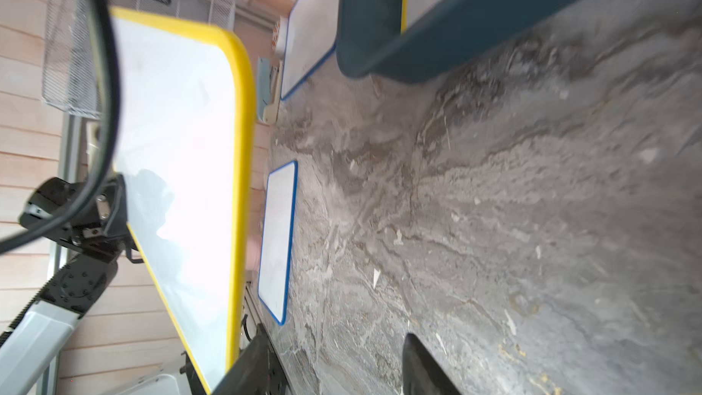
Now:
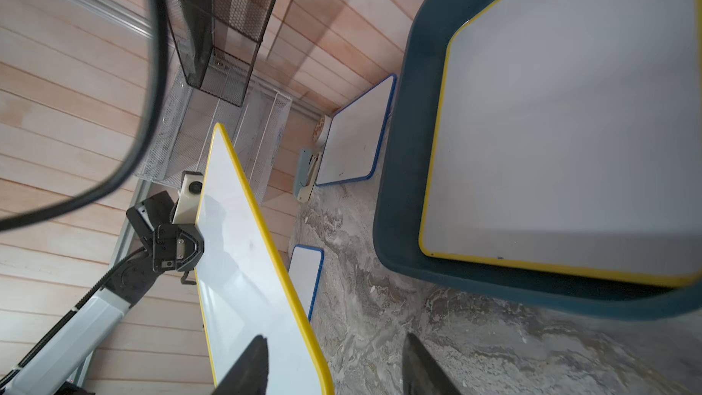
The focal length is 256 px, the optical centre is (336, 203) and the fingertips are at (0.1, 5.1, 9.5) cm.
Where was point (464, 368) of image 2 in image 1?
[475, 183]
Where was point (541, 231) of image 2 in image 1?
out of view
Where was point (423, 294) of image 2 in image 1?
[412, 131]
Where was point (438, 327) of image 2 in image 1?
[435, 156]
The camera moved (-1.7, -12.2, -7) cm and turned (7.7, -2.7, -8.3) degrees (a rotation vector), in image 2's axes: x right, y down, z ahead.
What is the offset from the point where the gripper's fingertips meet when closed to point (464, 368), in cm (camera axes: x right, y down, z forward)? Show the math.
Match in image 1: (475, 183)
Lens distortion: small, but non-square pixels can throw off triangulation
Depth ≈ 24.5 cm
Right of the camera ≈ 12.3 cm
Down from the camera ≈ 14.8 cm
Offset = (right, down, depth) - fingertips = (12.3, 14.8, 24.5) - (0.1, 5.1, 9.5) = (12.2, 9.7, 15.0) cm
Would the fingertips close on that exact spot? no
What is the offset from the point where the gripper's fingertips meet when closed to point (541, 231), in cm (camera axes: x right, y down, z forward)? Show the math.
Match in image 1: out of view, so can't triangulate
Depth ≈ 21.7 cm
Right of the camera ≈ 17.5 cm
Down from the camera ≈ 2.2 cm
Offset = (right, down, depth) - fingertips = (17.5, 2.2, 21.7) - (0.1, 5.1, 9.5) = (17.4, -2.9, 12.2) cm
Would the fingertips close on that exact spot? no
